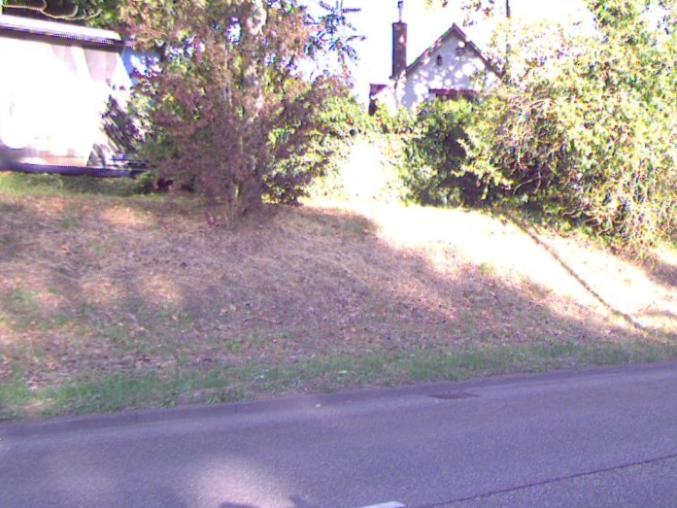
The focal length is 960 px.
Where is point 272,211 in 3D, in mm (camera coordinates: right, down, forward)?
(-1079, -697, 16482)

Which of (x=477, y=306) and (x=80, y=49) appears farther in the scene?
(x=80, y=49)

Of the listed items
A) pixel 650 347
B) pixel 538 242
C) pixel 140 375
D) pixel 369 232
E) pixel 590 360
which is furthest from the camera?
pixel 538 242

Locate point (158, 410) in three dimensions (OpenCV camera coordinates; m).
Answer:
(-1.63, 1.39, 9.11)

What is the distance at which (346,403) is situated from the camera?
9847 millimetres

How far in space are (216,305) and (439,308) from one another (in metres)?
3.64

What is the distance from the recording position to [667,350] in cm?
1379

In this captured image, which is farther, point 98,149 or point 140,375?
point 98,149

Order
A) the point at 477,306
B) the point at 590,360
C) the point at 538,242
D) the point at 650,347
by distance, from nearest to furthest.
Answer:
the point at 590,360 < the point at 650,347 < the point at 477,306 < the point at 538,242

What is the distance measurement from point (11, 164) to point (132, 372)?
34.0 feet

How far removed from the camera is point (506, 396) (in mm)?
10266

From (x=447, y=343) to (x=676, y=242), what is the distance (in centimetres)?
1073

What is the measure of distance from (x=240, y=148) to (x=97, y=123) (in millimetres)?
6202

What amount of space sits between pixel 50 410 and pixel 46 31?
13.0 m

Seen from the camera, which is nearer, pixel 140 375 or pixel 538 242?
pixel 140 375

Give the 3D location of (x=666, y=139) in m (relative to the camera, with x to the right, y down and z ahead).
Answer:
(6.18, -2.09, 17.65)

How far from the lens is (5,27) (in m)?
19.5

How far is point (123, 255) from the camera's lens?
46.8 ft

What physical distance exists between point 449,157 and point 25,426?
61.0 feet

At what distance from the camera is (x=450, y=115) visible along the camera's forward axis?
25.1m

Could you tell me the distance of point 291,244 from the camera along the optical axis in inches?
623

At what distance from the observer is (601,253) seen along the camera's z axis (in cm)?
2010

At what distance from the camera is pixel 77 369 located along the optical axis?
10768 mm
